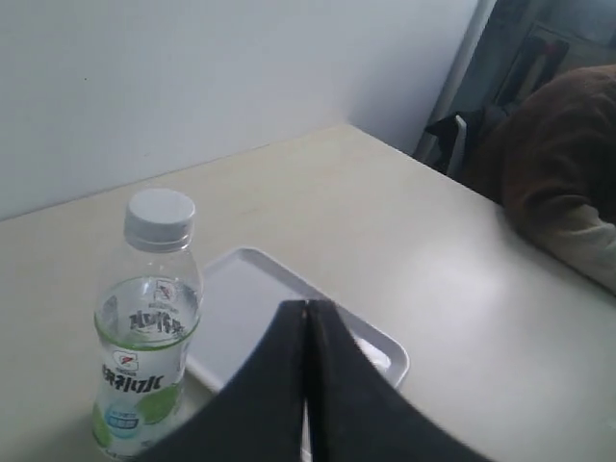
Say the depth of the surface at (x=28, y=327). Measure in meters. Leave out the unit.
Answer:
0.460
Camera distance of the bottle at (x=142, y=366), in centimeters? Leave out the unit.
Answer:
31.8
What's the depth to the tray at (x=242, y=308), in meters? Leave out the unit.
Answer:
0.541
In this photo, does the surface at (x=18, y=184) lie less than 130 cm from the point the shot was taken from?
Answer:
yes
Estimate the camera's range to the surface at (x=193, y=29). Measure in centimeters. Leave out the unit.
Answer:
62.7
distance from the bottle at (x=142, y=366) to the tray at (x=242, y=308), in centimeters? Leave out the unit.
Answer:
22.6
